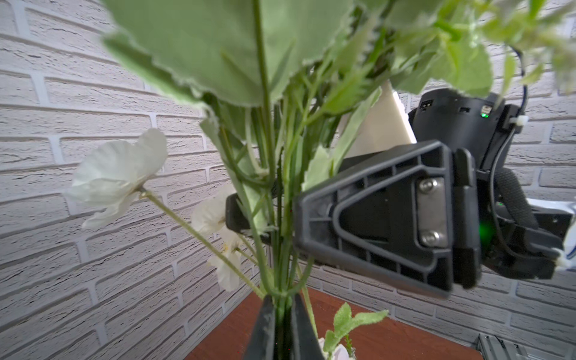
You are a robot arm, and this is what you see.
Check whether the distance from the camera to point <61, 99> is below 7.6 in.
Nope.
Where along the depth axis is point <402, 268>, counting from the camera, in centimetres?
~8.9 cm.
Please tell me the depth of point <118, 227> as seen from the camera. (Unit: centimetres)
~45.1 cm.
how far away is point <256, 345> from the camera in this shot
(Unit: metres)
~0.065 m.
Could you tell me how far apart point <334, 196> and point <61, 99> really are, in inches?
~20.6 in.
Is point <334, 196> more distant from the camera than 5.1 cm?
Yep.
